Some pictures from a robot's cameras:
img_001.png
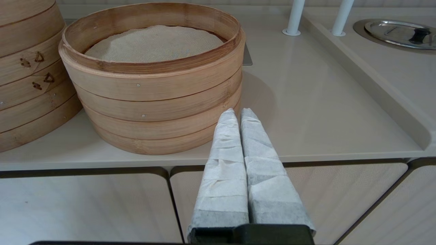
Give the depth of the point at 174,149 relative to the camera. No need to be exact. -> 32 centimetres
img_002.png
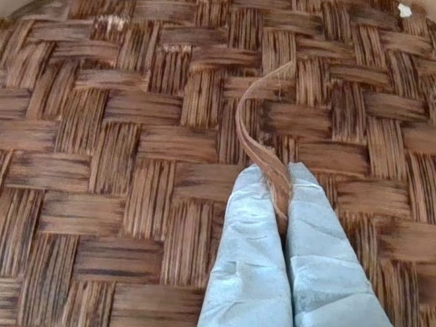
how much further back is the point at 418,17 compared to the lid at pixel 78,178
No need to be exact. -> 5 centimetres
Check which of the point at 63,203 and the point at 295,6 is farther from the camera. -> The point at 295,6
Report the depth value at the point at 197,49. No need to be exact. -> 16 centimetres
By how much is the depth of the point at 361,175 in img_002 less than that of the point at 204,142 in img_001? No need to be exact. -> 20 centimetres
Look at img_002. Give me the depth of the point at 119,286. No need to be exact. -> 12 centimetres
